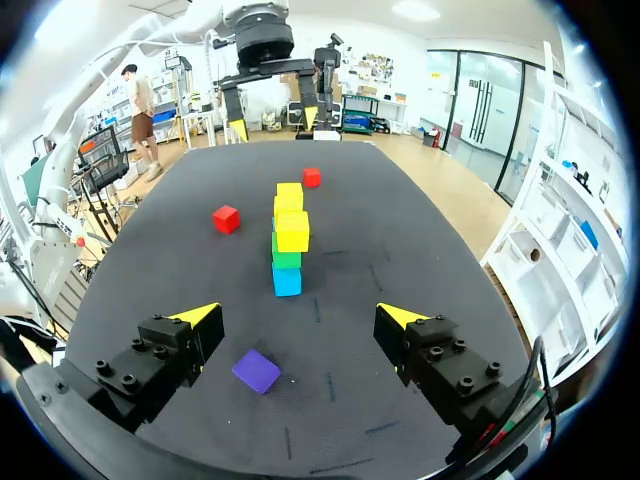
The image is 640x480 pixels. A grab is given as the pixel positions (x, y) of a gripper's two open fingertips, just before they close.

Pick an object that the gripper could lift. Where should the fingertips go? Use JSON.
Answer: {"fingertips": [[238, 357], [284, 392]]}

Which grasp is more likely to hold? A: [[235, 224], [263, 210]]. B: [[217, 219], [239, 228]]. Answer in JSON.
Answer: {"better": "B", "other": "finger_hits_object"}

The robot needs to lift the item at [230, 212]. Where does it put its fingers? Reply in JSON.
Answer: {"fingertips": [[213, 231], [241, 216]]}

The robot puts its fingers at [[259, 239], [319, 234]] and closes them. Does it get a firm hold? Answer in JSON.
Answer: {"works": true}

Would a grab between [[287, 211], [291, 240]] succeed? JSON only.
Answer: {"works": false, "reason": "too_narrow"}

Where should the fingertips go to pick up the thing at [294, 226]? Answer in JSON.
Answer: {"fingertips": [[266, 228], [315, 228]]}

